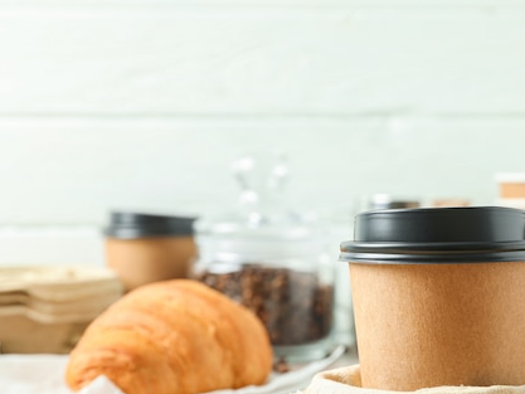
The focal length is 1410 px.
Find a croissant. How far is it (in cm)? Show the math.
Pixel: (171, 343)
Opposite edges: (71, 353), (267, 337)
Span in pixels = sqrt((267 - 71)^2 + (353 - 337)^2) = 197 px
Actual span ≈ 11.1 cm
Depth = focal length * actual span / span in pixels = 1410 * 11.1 / 197 = 79.4 cm
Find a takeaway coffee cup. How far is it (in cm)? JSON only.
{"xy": [446, 295], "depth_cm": 55.8}
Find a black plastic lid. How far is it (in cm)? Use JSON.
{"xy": [443, 237], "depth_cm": 55.6}
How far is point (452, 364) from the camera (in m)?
0.563
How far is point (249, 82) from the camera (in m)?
1.073
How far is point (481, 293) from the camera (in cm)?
56.0
